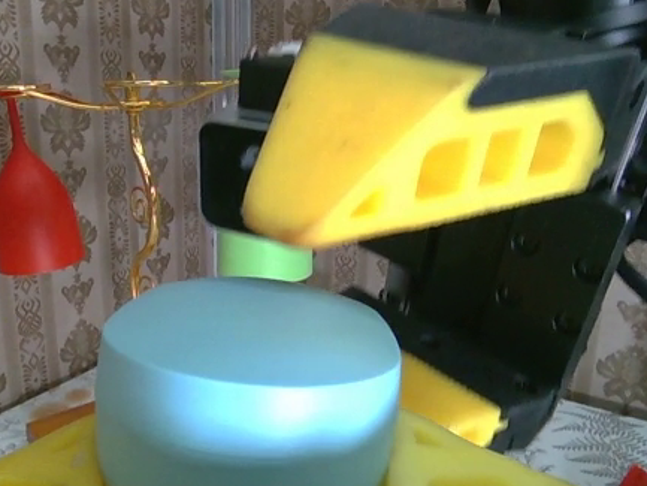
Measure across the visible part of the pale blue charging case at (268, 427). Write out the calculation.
Actual span ≈ 3.5 cm
Opposite edges: (96, 408), (392, 441)
Span in pixels = √((392 − 96)² + (441 − 408)²) = 298 px
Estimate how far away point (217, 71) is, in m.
0.848
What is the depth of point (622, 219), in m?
0.124
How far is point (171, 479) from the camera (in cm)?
6.1
